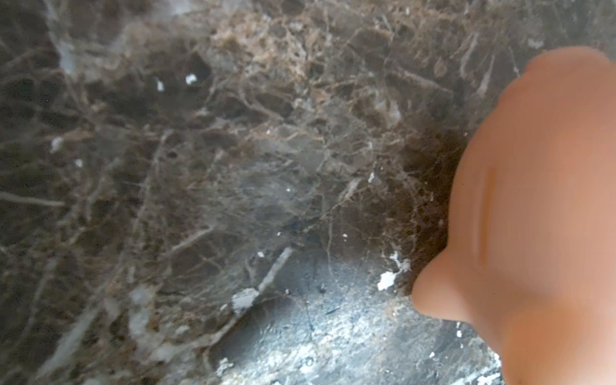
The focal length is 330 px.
### At what distance from the camera does the spot at 166,328 appear in millimeters? No need to be exact. Digits only.
110

### Using depth, how far is the spot at 45,305 from the spot at 412,134 in millimeters? No need to be exact. Digits only.
142

### I need to know which of the spot at 210,142 and the spot at 412,134 is farther from the camera.
spot at 412,134

### What's the depth to the spot at 44,160 in millimeters? No need to be exact. Digits only.
100

### Estimate depth: the spot at 45,305. Measure in millimeters. No need to be exact. Digits only.
99

### How much distance separates the camera from the spot at 373,318 in millimeters? No need to be exact. Digits only.
143

### Estimate the distance between the camera and the spot at 338,147. Measure in millimeters. No need to be exact. Digits only.
136

